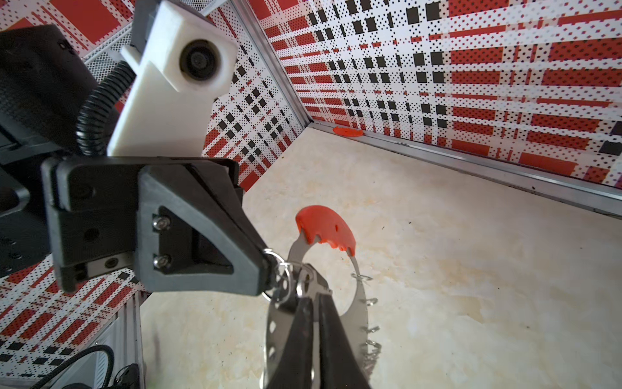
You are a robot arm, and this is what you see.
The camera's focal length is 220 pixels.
Q1. what's the real distance the surface at (82, 277) to the surface at (306, 347)
[cm]
A1. 12.9 centimetres

Q2. how far the surface at (115, 14) from the surface at (506, 90)
[cm]
A2. 74.2 centimetres

Q3. I want to know how far the surface at (506, 90) is from the camera. [cm]
A3. 33.2 centimetres

